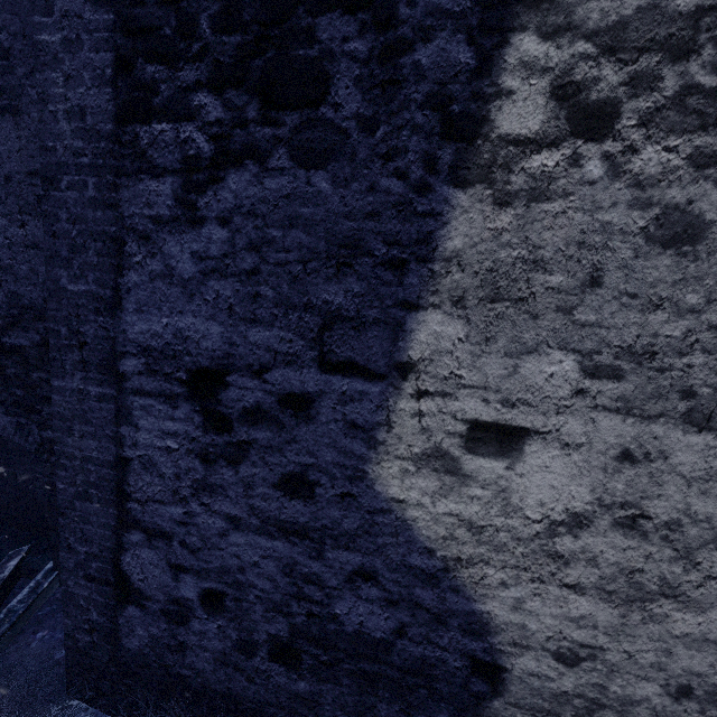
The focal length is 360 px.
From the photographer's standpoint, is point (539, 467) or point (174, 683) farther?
point (174, 683)

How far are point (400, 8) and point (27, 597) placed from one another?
479 centimetres

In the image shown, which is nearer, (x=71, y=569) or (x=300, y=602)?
(x=300, y=602)

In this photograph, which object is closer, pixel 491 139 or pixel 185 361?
pixel 491 139

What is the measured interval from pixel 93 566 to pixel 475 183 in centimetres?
289

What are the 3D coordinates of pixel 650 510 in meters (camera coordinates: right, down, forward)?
(1.20, 0.62, 1.47)

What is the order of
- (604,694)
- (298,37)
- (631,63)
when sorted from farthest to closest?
(604,694)
(298,37)
(631,63)

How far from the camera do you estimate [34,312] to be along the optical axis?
111 inches

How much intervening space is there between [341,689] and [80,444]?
1953mm

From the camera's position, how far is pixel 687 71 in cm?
123

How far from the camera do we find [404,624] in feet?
5.83

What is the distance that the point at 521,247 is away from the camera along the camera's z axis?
1.42 m

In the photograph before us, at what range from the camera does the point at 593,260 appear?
1375 mm

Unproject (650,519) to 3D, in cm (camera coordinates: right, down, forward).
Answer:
(120, 66, 148)

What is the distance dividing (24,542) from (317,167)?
15.4ft

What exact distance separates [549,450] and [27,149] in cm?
387

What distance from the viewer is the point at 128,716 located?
2.27 m

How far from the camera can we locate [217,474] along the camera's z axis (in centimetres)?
186

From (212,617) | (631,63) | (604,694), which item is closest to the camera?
(631,63)

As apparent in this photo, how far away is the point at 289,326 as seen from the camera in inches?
65.3

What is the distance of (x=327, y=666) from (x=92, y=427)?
1.81m

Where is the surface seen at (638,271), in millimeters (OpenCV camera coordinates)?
(1054, -327, 1352)

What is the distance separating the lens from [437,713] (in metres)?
1.82
